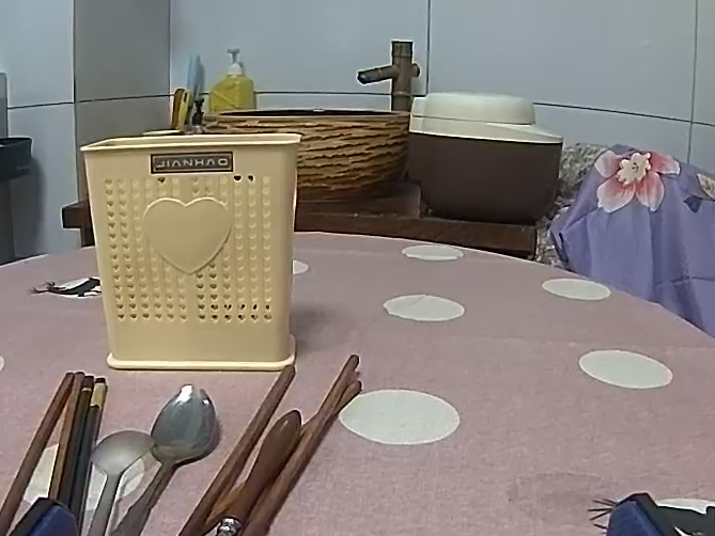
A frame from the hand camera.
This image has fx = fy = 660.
(1) Give me the width of the cream utensil basket located at <192, 215>, please. Measure in centimeters. Tell me briefly.
Solution: That'd be about 13.1 cm.
(2) depth from camera for the cream utensil basket located at <192, 215>
Measure in centimeters. Tell me briefly.
Solution: Maybe 41.1 cm.
(3) How far is the brown wooden chopstick located at <62, 393> from me, looking through this camera (centimeters)? Tell me briefly.
Solution: I'd estimate 39.4 cm.
